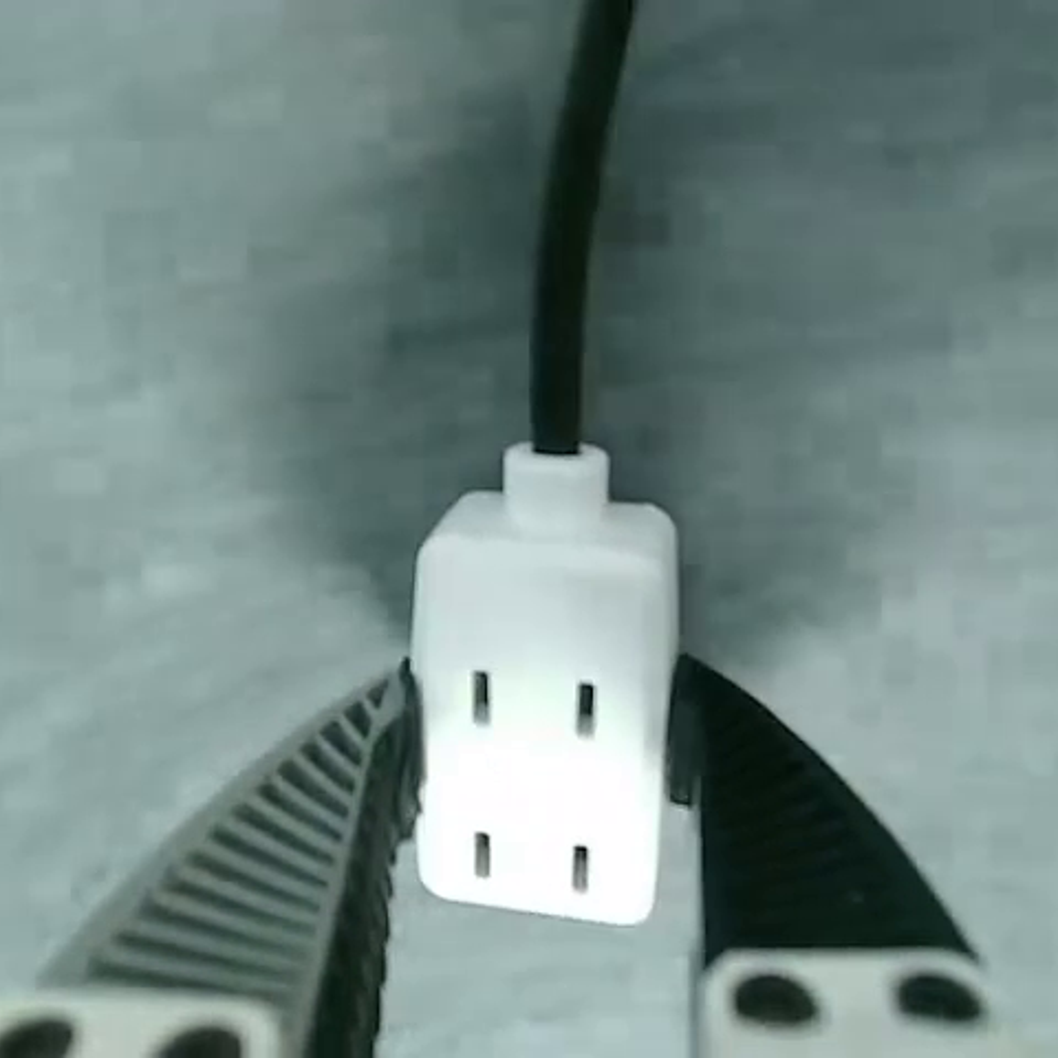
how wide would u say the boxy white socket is 3.1 cm
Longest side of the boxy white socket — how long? 5.8 cm
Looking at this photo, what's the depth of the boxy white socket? 11.3 cm
